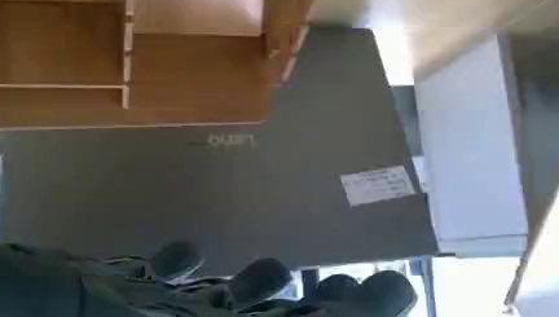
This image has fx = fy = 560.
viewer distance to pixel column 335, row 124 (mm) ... 517
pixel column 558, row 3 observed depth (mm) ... 585
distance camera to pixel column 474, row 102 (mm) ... 700
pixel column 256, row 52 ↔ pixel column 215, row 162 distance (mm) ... 133
